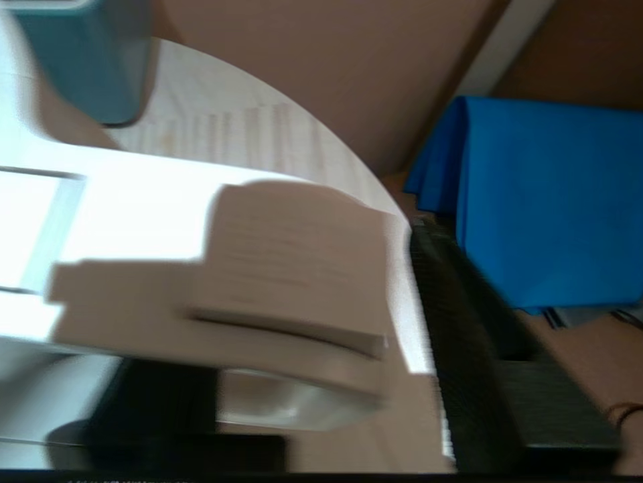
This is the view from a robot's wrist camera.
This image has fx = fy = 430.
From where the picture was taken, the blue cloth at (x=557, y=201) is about 51.8 cm away.
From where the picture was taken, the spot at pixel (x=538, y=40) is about 49.0 cm away.
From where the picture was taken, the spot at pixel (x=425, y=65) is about 52.4 cm away.
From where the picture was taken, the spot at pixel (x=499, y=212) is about 49.6 cm away.
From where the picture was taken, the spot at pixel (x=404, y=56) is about 50.2 cm away.
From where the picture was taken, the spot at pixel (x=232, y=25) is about 40.6 cm away.
